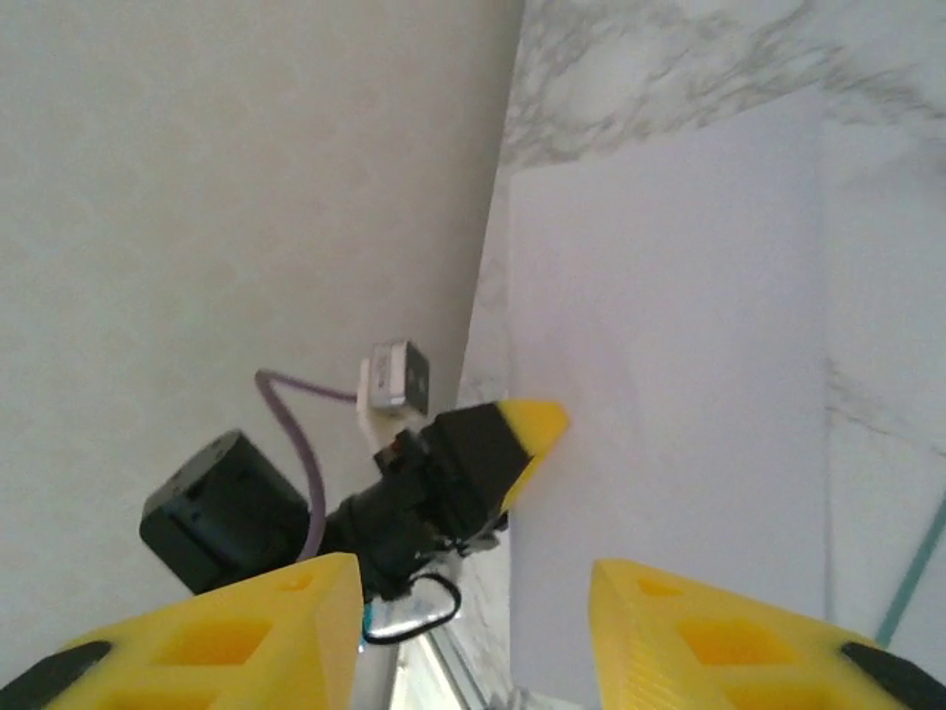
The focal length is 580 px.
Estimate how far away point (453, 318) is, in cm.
60.3
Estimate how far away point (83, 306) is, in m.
0.459
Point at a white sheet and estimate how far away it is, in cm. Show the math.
Pixel: (668, 262)
Edges: (557, 397), (824, 396)
Span in pixels = √((824 - 557)² + (397 - 396)²) = 267 px
Real span ≈ 14.5 cm
Depth = focal length · real span / span in pixels = 580 · 14.5 / 267 = 31.5 cm
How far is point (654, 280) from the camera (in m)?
0.347
